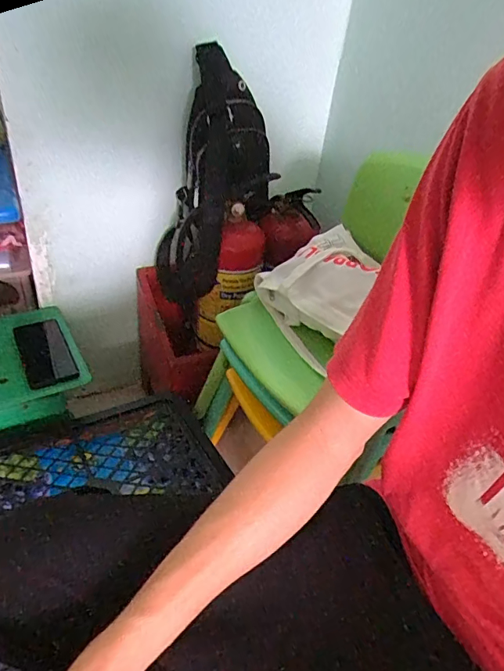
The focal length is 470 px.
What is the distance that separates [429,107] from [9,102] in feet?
3.349

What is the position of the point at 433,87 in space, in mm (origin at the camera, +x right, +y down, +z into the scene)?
(473, -645, 1213)

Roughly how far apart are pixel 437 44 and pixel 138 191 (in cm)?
83.2

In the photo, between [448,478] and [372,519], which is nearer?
[448,478]

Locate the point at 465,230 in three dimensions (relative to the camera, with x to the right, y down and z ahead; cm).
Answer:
(12.3, -6.1, 26.9)

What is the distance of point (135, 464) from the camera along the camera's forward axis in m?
0.782

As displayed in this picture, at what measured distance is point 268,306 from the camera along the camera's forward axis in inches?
30.84

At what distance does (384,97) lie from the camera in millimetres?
1141

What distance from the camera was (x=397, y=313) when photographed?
12.45 inches

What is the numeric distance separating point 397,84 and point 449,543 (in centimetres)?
111.4

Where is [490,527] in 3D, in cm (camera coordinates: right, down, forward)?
(18.1, 14.6, 35.4)

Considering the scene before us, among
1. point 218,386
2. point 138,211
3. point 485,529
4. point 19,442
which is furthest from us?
point 138,211

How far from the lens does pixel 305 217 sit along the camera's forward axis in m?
0.983

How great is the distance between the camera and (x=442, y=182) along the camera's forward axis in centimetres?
27.7

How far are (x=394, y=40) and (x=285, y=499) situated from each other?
3.692 feet

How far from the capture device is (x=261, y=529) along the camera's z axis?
34.9 centimetres

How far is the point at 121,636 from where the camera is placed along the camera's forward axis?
0.955 ft

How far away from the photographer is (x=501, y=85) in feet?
0.819

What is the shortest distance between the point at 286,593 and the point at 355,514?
107 mm

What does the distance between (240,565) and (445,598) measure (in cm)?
18.7

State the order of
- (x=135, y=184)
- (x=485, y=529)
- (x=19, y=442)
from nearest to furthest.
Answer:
1. (x=485, y=529)
2. (x=19, y=442)
3. (x=135, y=184)

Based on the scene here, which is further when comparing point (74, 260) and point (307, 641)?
point (74, 260)
